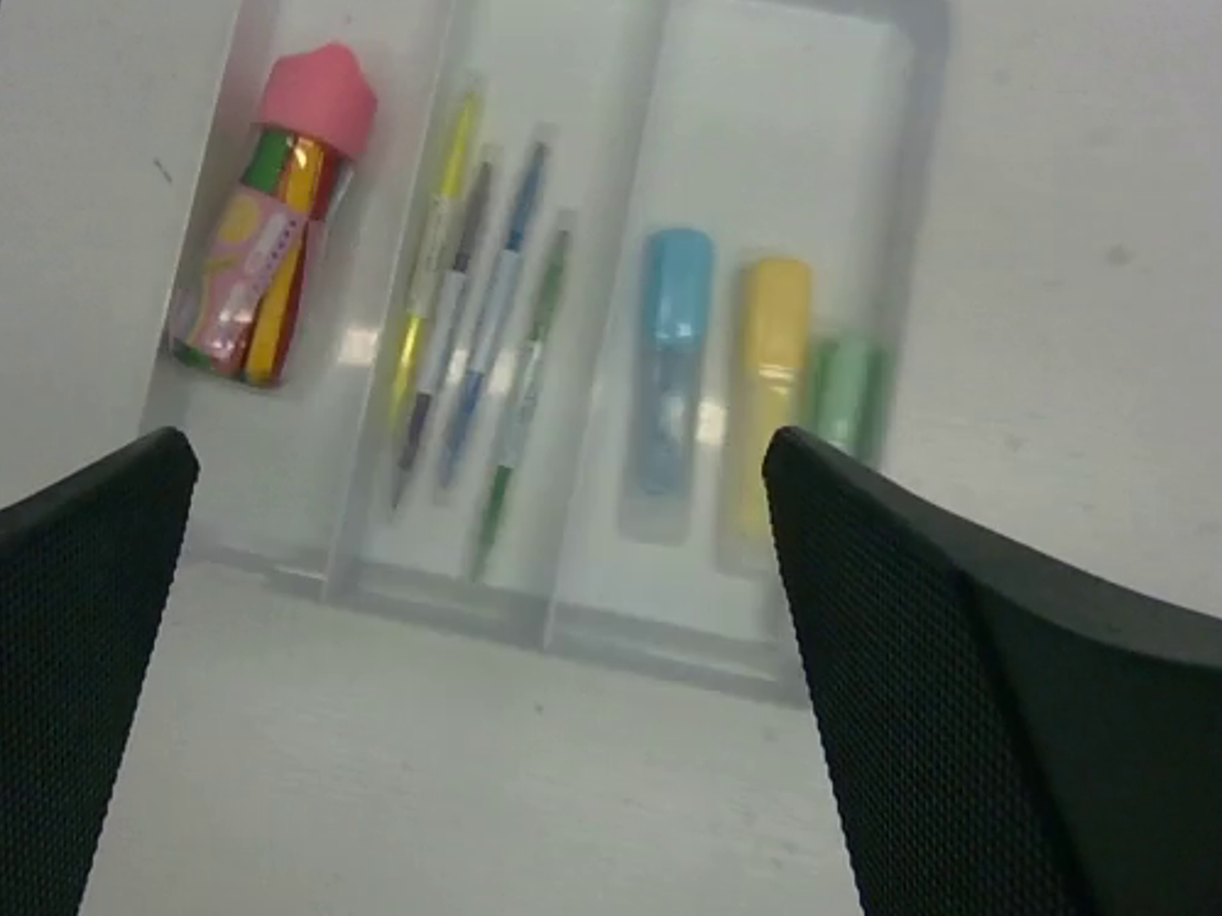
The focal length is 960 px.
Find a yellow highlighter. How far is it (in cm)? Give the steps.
Pixel: (772, 378)
Opposite edges: (749, 572), (781, 258)
Size in the image = √((781 − 749)² + (572 − 258)²) = 316 px
Physical size ≈ 12.3 cm
Distance from the camera = focal length × physical size ÷ size in the image = 960 × 12.3 ÷ 316 = 37.4 cm
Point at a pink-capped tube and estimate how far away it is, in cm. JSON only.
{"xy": [273, 243], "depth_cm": 35.4}
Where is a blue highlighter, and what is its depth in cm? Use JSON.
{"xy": [672, 366], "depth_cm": 37.6}
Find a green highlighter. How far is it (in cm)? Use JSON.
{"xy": [846, 397], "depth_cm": 36.0}
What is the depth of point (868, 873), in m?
0.110
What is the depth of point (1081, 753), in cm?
6.7
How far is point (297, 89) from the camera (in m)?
0.362
